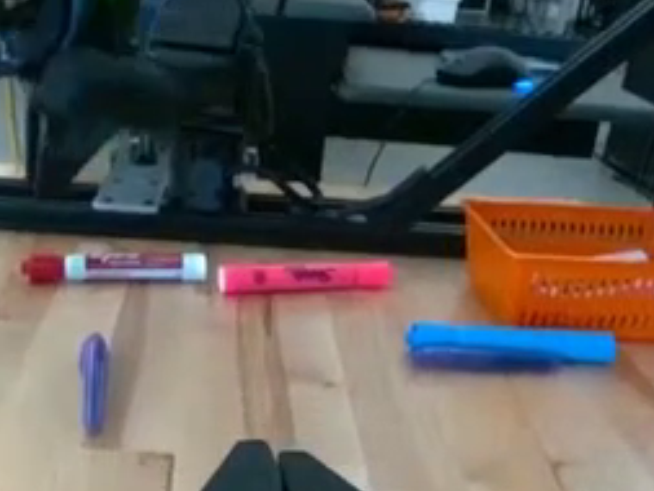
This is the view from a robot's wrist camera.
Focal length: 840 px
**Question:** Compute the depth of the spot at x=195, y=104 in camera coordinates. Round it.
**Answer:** Looks like 60 cm.

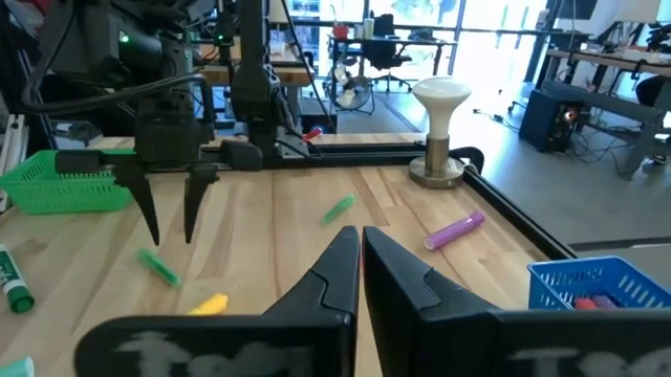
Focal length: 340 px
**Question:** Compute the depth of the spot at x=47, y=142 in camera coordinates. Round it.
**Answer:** Looks like 55 cm.

